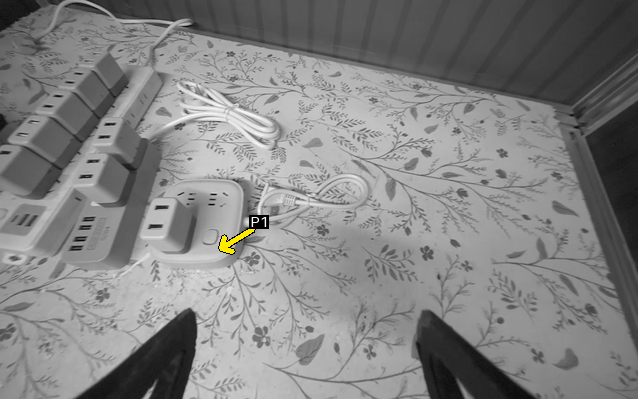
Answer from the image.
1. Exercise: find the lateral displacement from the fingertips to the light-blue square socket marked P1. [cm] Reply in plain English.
8.9 cm to the left, roughly.
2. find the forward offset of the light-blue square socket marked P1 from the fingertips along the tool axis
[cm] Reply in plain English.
Looks like 12.9 cm.
